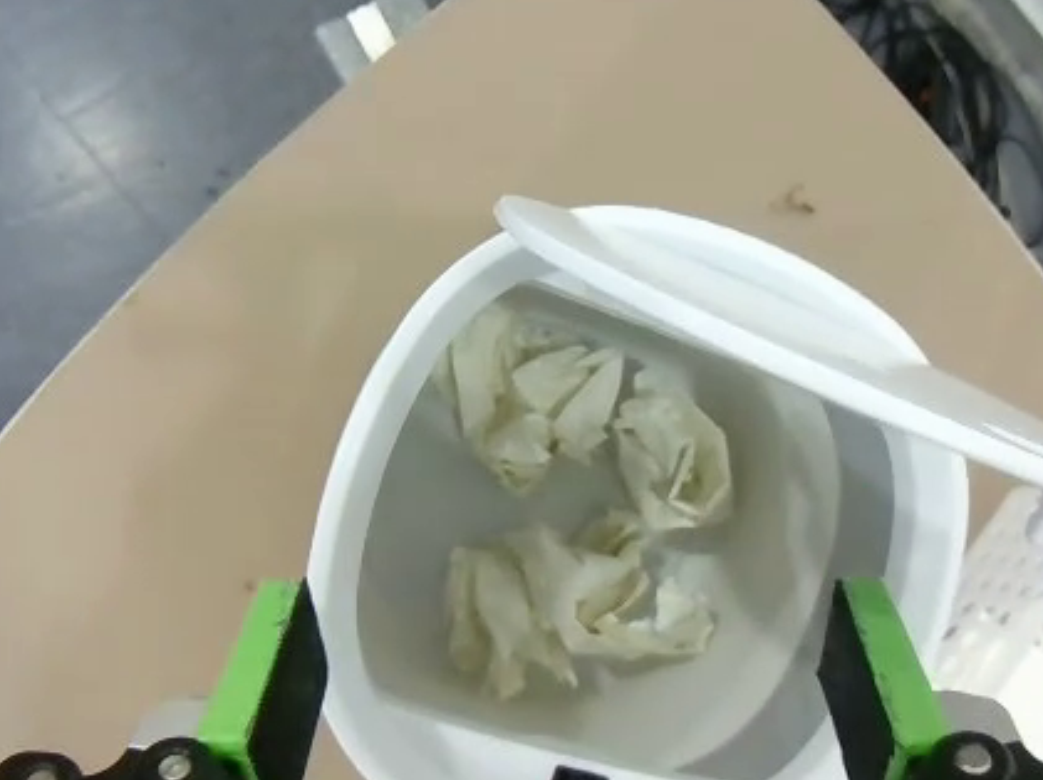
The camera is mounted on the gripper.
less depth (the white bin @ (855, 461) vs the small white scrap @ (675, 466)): white bin
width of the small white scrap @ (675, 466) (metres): 0.03
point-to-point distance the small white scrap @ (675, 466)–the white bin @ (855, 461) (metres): 0.08
